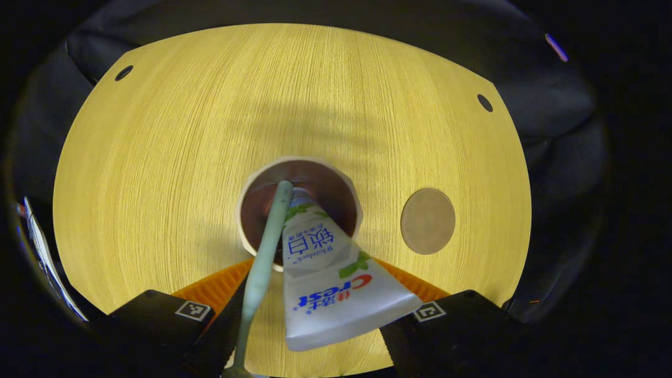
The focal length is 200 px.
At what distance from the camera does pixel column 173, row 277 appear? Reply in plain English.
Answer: The depth is 8.5 in.
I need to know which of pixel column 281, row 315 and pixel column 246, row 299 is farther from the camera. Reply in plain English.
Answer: Pixel column 281, row 315 is farther.
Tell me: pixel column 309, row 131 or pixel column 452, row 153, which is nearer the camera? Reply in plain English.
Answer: Pixel column 309, row 131 is closest.
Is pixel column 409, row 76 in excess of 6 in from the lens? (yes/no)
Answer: yes
